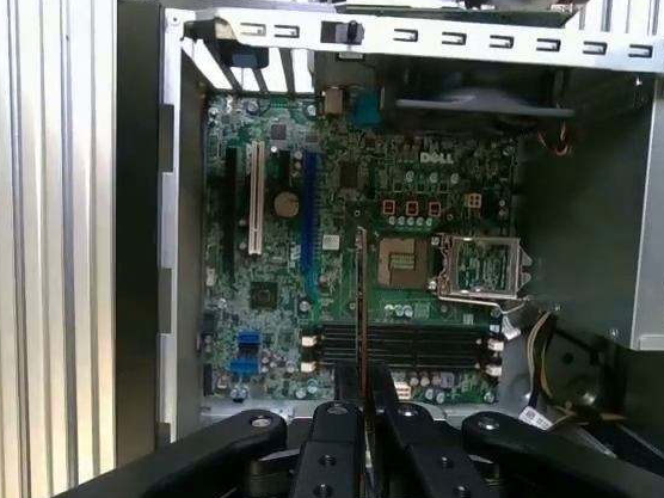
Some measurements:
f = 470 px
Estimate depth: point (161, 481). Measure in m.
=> roughly 0.084 meters
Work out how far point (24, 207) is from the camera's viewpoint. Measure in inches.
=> roughly 14.8 inches
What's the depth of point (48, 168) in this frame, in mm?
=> roughly 373 millimeters
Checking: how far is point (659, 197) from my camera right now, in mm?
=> roughly 240 millimeters
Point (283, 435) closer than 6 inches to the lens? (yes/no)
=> yes
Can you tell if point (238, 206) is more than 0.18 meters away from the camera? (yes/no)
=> yes
